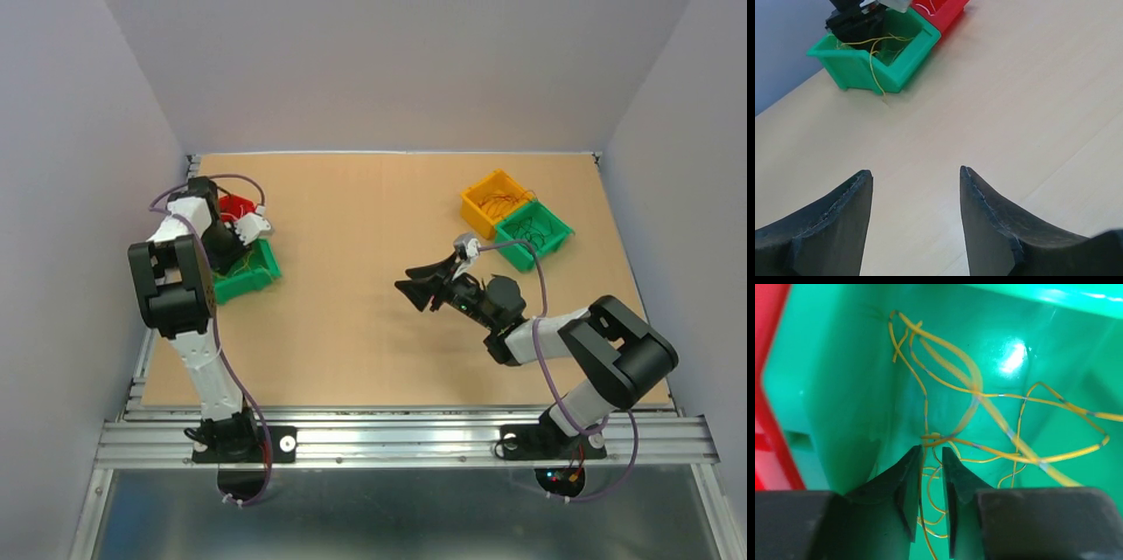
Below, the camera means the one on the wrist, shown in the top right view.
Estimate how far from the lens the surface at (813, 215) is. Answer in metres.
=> about 0.089 m
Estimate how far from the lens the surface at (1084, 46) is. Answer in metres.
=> about 0.380 m
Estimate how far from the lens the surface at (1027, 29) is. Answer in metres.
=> about 0.448 m
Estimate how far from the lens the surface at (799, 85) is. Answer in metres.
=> about 0.626 m
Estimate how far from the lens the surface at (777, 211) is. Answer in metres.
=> about 0.398 m
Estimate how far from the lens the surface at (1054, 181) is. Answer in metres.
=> about 0.283 m
